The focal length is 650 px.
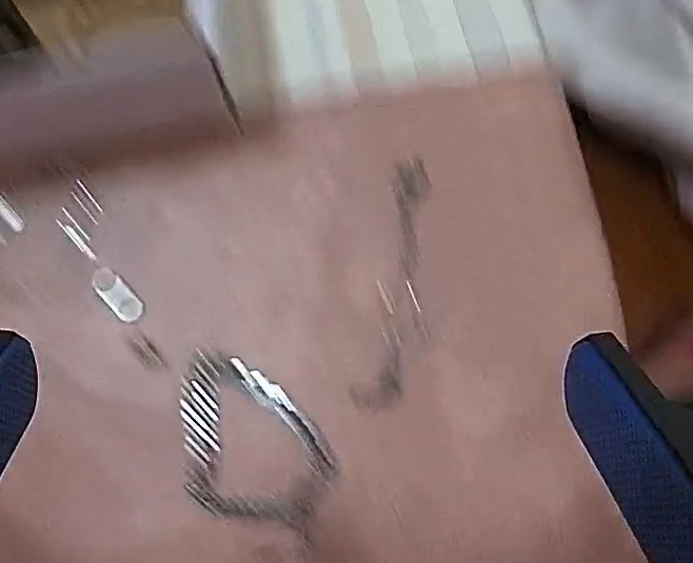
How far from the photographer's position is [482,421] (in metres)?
0.257

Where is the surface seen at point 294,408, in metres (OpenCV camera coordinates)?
(-0.020, 0.052, 0.261)

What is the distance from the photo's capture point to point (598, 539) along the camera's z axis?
0.241 m

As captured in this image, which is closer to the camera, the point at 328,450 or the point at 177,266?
the point at 328,450

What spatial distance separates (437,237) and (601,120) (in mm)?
512

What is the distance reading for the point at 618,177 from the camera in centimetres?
74.2

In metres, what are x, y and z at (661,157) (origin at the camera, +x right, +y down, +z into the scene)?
(0.379, -0.132, 0.703)

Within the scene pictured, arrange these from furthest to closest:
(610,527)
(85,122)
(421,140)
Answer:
(421,140) → (85,122) → (610,527)

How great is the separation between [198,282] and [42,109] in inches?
3.95

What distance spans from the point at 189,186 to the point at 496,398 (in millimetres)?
163

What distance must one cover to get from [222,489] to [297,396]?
0.050 m

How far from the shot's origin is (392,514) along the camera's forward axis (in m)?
0.249

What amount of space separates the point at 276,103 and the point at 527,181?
12.2 cm

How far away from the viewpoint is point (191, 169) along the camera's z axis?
0.290 metres

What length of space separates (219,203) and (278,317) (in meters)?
0.059

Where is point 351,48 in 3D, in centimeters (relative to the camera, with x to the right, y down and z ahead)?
(0.3, -11.3, 30.4)

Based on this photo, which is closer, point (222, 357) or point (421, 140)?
point (222, 357)

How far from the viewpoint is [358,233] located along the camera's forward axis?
28.0 cm

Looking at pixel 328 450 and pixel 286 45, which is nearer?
pixel 328 450

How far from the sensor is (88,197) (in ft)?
0.943

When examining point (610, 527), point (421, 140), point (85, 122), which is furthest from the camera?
point (421, 140)

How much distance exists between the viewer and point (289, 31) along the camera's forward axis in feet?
1.012

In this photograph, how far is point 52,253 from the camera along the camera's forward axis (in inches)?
11.07
